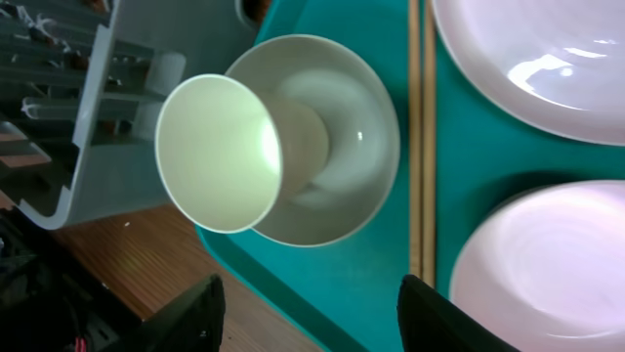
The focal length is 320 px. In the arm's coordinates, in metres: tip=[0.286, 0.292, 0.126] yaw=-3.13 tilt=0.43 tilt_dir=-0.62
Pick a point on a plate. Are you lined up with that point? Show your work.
Plate: at (300, 66)
Spot straight below the gripper: (365, 212)
Error right in the picture ≈ -0.048 m
Error up in the picture ≈ 0.083 m
Picture right, in the arm's axes = (cos(yaw), sin(yaw)) = (cos(-3.13), sin(-3.13)) = (-1.000, -0.012)
Picture up, in the arm's axes = (-sin(yaw), cos(yaw)) = (0.012, -1.000)
Move = error right × picture right + error up × picture up = -0.048 × (-1.000, -0.012) + 0.083 × (0.012, -1.000) = (0.049, -0.082) m
Goal = tip + move = (0.286, 0.292) + (0.049, -0.082) = (0.335, 0.210) m
Distance to move = √(0.049² + (-0.082)²) = 0.096 m
Lined up (within 0.02 m)? 0.096 ≥ 0.02, so no
